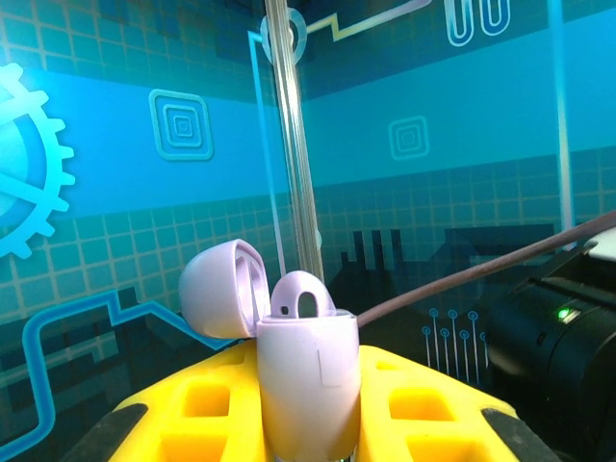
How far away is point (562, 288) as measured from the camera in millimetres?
170

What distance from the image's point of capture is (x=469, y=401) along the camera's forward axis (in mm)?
63

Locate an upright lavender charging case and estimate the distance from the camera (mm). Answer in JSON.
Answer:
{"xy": [308, 386], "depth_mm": 64}

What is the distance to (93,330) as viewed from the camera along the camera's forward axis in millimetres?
503

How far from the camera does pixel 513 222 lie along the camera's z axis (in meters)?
0.63

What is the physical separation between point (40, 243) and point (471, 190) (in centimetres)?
65.9

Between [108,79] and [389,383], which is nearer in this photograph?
[389,383]

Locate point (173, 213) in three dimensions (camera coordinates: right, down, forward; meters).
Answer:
(-0.220, -0.028, 0.614)

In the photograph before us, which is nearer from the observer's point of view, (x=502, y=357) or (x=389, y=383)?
(x=389, y=383)

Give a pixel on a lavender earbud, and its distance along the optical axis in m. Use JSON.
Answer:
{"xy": [303, 299], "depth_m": 0.073}

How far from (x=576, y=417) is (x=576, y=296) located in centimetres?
5.1

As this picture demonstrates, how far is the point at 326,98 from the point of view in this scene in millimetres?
798

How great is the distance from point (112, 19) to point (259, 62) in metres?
0.31

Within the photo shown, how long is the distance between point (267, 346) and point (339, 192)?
2.492 ft

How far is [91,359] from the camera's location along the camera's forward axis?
1.634 ft

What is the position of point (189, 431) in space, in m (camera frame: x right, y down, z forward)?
(-0.018, 0.031, 0.056)

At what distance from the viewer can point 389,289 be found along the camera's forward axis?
0.78m

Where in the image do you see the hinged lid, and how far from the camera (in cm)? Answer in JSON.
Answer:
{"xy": [217, 294], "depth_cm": 7.8}

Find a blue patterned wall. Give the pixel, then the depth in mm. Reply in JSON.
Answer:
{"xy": [116, 192], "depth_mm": 541}

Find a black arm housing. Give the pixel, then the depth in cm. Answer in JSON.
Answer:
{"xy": [539, 370], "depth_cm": 15.4}

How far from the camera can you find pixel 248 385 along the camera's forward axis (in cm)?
6.9

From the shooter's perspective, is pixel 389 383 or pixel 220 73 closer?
pixel 389 383

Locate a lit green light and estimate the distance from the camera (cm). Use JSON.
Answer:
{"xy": [563, 314], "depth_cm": 15.5}
